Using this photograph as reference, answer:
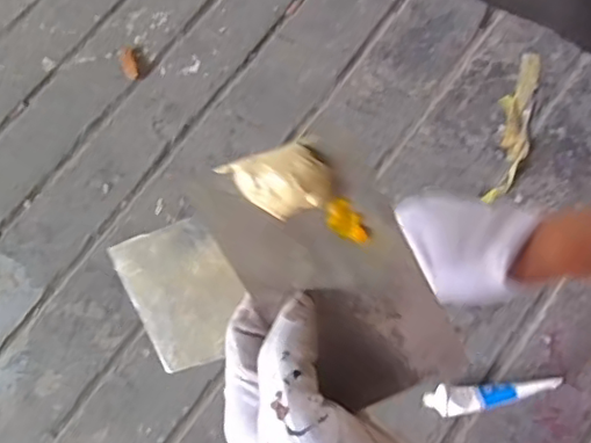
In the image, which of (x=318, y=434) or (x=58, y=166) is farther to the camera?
(x=58, y=166)

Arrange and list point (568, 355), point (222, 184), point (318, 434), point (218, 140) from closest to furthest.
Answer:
point (318, 434)
point (222, 184)
point (568, 355)
point (218, 140)

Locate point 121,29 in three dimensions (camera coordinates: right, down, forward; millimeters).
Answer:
(-260, -287, 962)

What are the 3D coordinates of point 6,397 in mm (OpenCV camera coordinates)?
(-358, 218, 790)

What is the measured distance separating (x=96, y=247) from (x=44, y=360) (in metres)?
0.155

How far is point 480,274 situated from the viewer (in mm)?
428

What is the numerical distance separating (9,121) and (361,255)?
0.789 metres

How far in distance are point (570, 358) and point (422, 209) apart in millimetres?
377

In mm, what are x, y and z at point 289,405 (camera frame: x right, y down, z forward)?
(-2, 73, 258)

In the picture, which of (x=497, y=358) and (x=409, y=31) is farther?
(x=409, y=31)

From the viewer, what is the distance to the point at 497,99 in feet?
2.806

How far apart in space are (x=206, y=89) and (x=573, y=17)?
26.05 inches

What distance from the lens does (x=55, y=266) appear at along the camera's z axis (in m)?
0.837

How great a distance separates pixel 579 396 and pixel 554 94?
0.376m

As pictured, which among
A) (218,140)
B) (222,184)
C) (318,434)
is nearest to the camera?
(318,434)

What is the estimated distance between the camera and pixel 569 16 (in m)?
1.143

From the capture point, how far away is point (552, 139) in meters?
0.826

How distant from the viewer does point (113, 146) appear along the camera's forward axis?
896mm

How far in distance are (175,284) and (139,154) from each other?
0.577 metres

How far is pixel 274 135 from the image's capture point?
2.847 feet

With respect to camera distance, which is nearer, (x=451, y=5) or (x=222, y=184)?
(x=222, y=184)

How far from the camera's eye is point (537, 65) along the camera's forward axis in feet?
2.846

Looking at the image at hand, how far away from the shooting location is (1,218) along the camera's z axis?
0.871 metres
